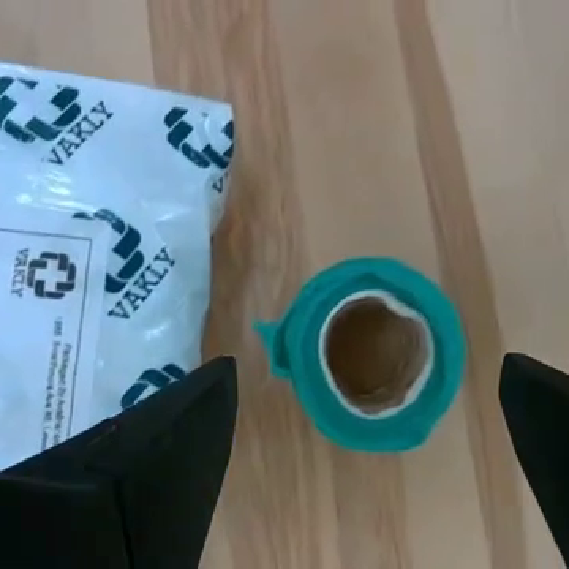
1. To approach the green roll, should a gripper at the image's centre head left or right in the picture?
A) left
B) right
B
2. Dragging the green roll to the right in the image: away from the centre or toward the centre?
A) toward the centre
B) away from the centre
B
